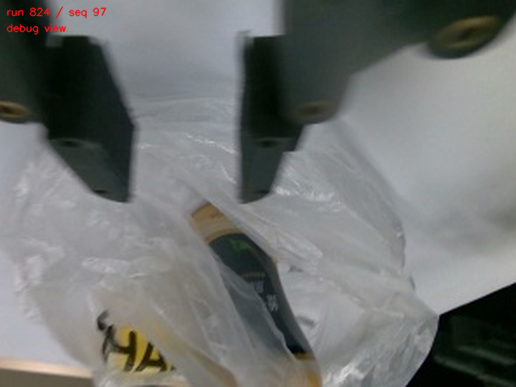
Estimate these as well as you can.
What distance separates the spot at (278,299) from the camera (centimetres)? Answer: I'd say 21.2 cm.
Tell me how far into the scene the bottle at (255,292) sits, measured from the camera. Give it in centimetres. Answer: Roughly 20.8 cm from the viewpoint.
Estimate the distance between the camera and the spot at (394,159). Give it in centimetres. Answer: 27.8 cm from the camera.
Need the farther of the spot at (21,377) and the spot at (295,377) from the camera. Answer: It would be the spot at (21,377).
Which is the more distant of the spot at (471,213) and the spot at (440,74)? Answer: The spot at (471,213) is further away.
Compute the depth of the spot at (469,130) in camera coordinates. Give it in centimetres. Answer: Around 27.6 cm.
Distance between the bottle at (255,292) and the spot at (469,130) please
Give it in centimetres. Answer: It's about 18.8 cm.
